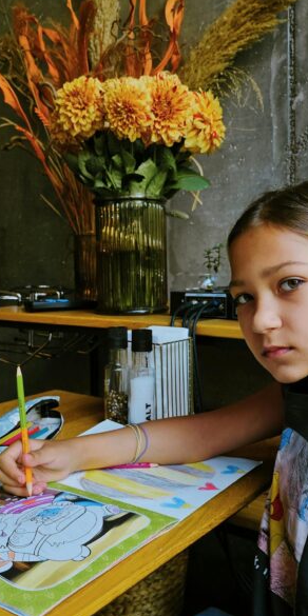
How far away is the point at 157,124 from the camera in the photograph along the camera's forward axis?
1134mm

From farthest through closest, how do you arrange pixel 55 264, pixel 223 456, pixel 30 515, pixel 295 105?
pixel 55 264, pixel 295 105, pixel 223 456, pixel 30 515

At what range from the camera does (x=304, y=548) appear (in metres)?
0.62

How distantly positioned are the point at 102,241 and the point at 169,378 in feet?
1.53

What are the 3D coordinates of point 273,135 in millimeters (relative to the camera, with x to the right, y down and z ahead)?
(377, -545, 1646)

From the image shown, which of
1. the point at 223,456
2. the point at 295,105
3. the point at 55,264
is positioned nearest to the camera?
the point at 223,456

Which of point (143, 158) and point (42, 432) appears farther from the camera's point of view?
point (143, 158)

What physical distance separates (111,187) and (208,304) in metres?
0.37

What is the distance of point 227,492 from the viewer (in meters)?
0.71

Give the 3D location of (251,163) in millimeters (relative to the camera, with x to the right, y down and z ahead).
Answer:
(317, -471, 1703)

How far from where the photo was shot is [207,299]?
1.21 meters

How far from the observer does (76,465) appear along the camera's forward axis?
2.45 ft

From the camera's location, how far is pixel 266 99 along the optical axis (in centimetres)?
165

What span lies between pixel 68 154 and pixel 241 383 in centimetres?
96

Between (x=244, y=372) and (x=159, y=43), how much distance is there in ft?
3.95

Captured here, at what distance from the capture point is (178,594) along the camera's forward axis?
109cm

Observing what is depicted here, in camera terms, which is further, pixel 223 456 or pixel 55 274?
pixel 55 274

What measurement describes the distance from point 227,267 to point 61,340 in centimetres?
70

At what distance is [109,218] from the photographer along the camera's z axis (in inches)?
51.0

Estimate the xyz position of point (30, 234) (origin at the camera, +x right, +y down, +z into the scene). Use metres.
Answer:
(-0.56, -0.33, 2.35)

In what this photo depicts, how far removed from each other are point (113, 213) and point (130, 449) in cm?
67

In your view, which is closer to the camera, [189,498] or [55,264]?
[189,498]

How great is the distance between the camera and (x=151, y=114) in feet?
3.68
